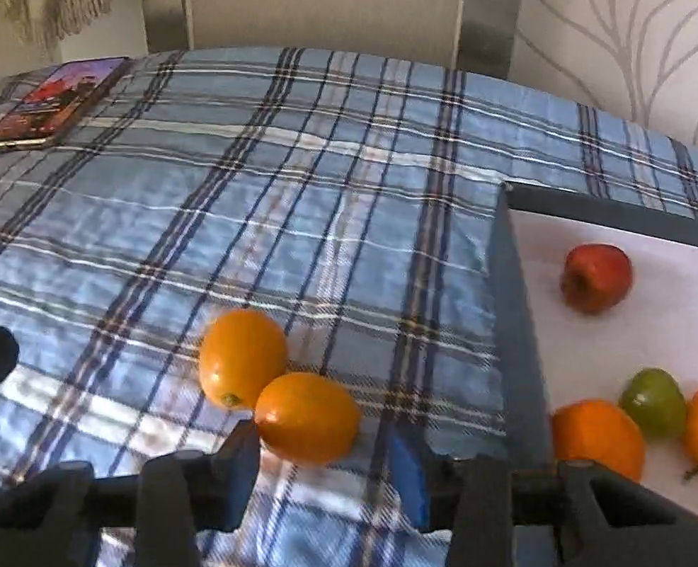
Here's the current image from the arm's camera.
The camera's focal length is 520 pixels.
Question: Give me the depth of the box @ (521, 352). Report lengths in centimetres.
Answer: 17.4 centimetres.

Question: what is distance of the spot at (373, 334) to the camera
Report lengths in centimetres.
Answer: 21.5 centimetres.

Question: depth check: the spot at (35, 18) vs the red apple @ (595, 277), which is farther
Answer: The spot at (35, 18).

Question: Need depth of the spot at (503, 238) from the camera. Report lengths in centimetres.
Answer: 22.0 centimetres.

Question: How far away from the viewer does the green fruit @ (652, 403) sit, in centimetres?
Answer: 16.7 centimetres.

